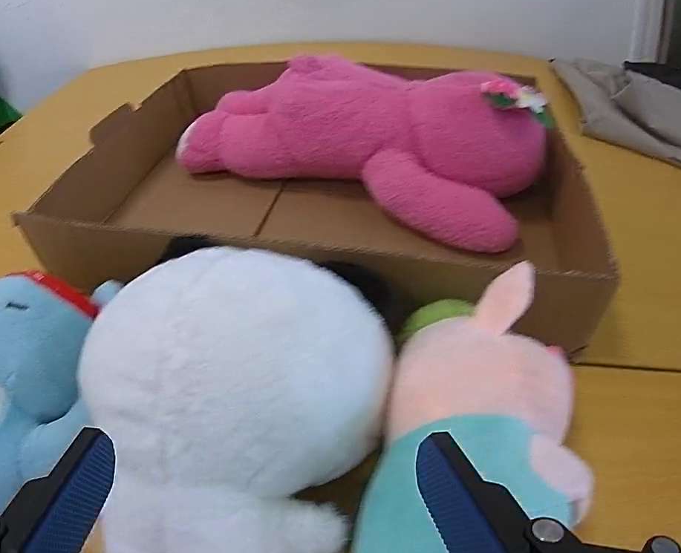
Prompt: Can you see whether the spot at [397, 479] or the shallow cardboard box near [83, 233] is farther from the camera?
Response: The shallow cardboard box near [83, 233].

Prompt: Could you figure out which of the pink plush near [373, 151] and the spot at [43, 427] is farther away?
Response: The pink plush near [373, 151].

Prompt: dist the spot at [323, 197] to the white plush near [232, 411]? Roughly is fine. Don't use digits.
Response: Twenty-nine centimetres.

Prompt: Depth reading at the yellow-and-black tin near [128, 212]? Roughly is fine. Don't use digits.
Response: Not in this picture.

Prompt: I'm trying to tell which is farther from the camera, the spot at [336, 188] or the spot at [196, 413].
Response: The spot at [336, 188].

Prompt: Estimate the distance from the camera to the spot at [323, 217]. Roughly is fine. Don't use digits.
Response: Forty-one centimetres.

